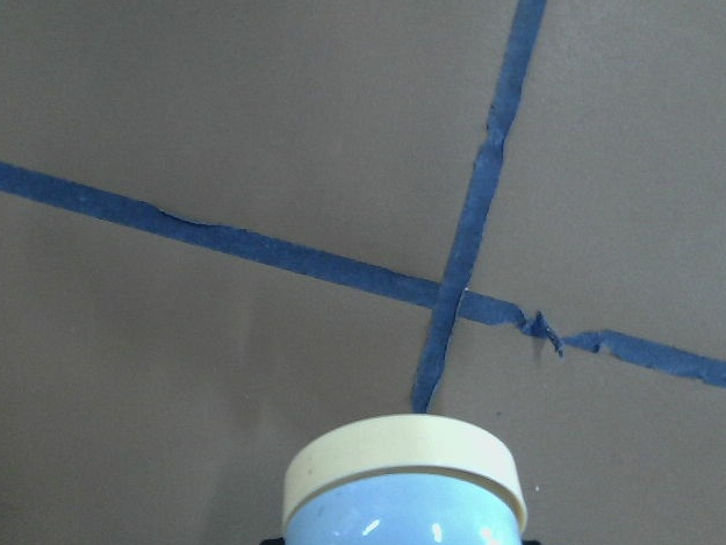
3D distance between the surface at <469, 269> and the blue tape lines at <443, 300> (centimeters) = 1.5
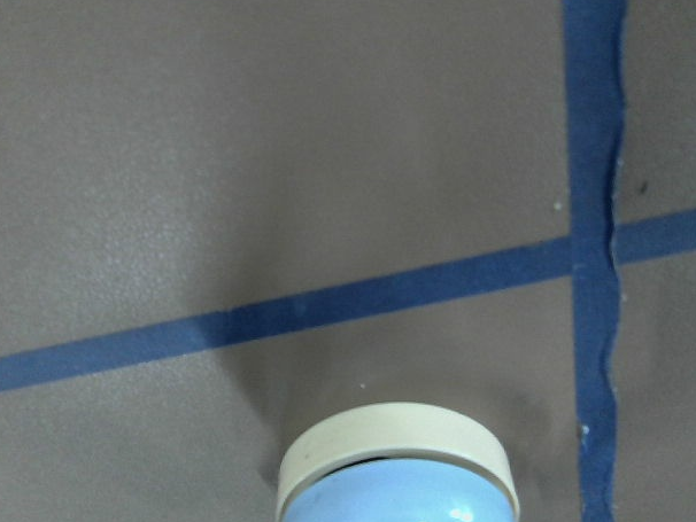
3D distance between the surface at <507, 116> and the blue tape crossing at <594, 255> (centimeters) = 4.2
